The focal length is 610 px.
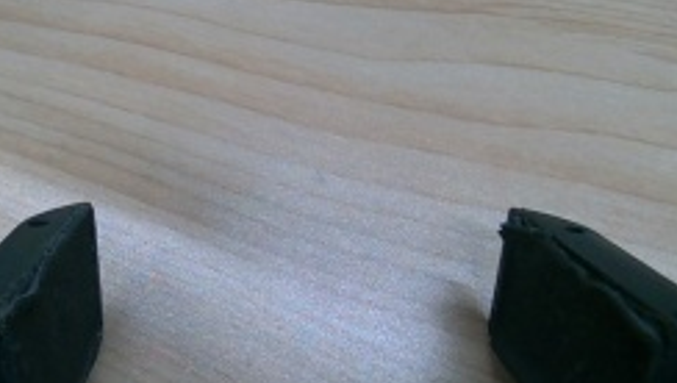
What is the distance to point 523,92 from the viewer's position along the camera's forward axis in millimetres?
140

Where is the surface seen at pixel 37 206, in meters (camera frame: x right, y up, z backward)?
(-0.058, -0.003, -0.110)

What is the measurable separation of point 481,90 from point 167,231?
75 millimetres

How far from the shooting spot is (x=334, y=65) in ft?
0.452

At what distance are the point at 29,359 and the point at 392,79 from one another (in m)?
0.099

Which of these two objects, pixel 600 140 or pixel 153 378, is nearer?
pixel 153 378

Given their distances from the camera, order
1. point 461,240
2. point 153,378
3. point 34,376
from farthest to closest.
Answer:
point 461,240
point 153,378
point 34,376

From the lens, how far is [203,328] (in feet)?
0.335

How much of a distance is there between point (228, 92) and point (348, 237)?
0.138ft

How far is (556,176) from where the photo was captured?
13.0 cm

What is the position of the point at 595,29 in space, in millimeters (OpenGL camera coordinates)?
(59, 38, -154)

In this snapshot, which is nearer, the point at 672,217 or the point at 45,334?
the point at 45,334

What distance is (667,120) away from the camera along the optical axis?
141 millimetres

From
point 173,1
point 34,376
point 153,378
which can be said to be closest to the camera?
point 34,376

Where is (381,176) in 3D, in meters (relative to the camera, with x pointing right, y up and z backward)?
(0.008, 0.003, -0.124)

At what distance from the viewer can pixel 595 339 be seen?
0.246 ft

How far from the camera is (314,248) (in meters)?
0.113

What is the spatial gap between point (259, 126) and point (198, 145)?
1.4cm

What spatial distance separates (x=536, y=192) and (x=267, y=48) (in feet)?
0.214

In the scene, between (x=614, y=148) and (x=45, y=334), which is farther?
(x=614, y=148)

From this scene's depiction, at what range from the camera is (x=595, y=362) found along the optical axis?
0.075 m

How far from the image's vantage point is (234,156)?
12.2cm

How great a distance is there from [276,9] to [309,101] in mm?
29
